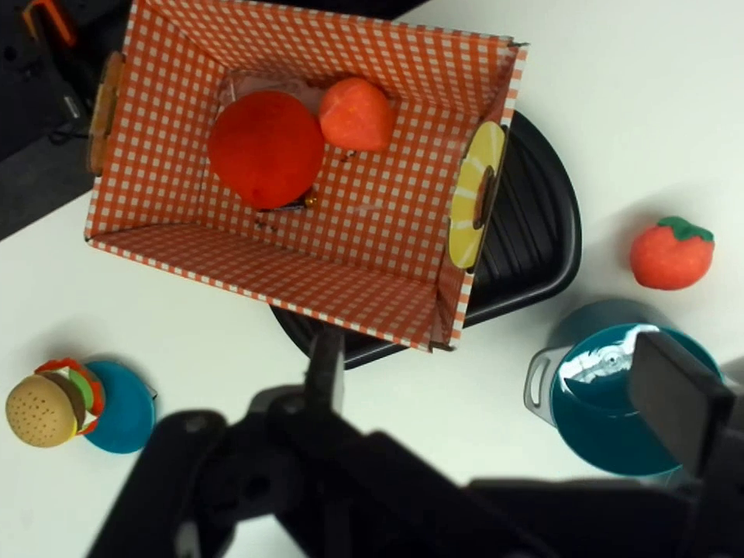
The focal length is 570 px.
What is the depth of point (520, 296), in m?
0.444
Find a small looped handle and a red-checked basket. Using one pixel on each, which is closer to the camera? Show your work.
Small looped handle: pixel (550, 355), depth ~ 39.8 cm
Red-checked basket: pixel (344, 260), depth ~ 44.8 cm
Compare the depths: 39.8 < 44.8
Closer: small looped handle
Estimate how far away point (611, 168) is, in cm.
43.5
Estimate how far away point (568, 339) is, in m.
0.410
